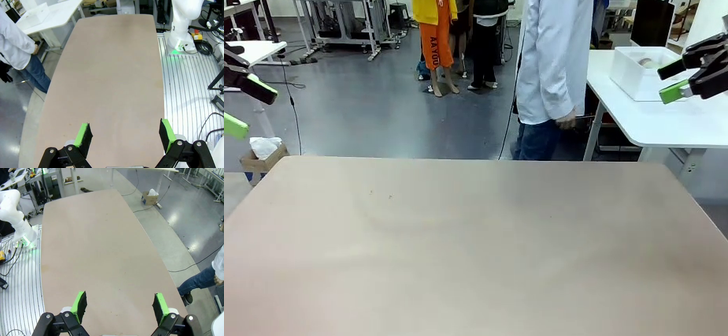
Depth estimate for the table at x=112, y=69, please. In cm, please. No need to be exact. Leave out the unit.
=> 64
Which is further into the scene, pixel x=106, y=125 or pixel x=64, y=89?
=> pixel x=64, y=89
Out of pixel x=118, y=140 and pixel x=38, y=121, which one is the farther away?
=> pixel x=38, y=121
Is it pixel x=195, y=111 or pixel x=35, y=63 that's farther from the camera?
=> pixel x=35, y=63
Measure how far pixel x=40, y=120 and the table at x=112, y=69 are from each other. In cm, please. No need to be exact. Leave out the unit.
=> 46
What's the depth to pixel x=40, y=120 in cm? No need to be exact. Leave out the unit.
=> 57
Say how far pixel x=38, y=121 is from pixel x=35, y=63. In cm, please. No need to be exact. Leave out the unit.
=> 91
